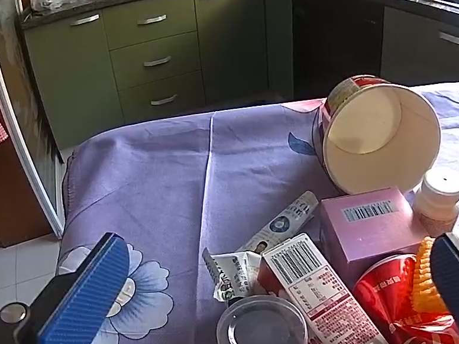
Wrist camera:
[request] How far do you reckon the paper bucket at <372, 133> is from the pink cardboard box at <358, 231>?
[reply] 19.2 centimetres
